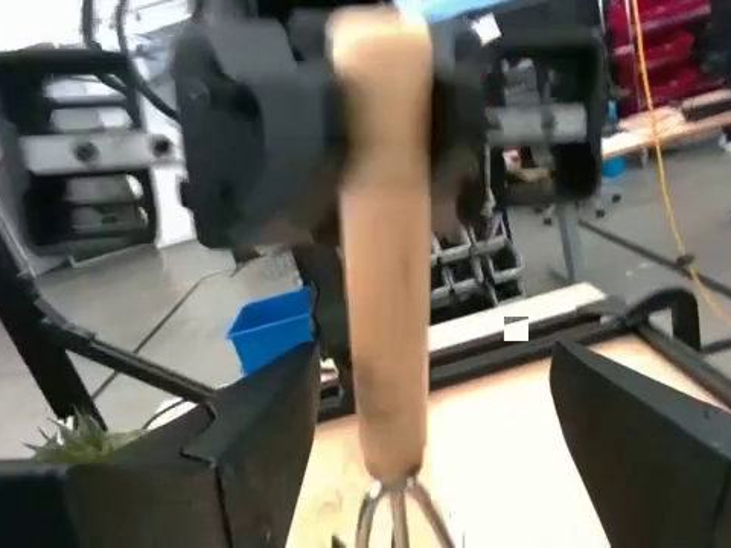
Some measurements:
- How far off is the fork at (383, 242) from whoever took this picture? In centimeters, please. Digits only.
= 9.1
- Depth to the surface at (2, 480), please. In centimeters, please. Digits only.
= 3.6
- At what distance from the camera does the surface at (623, 280) appear? In centimeters, please. Digits only.
= 258.5
- Say the depth of the surface at (360, 166). In centimeters, please. Digits only.
= 8.8
- Based on this photo, what's the distance between the surface at (244, 493) and the fork at (383, 242)? In centimeters, please. Digits only.
= 4.7
- distance from camera to the surface at (366, 352)? In centimeters, please. Digits only.
= 10.0
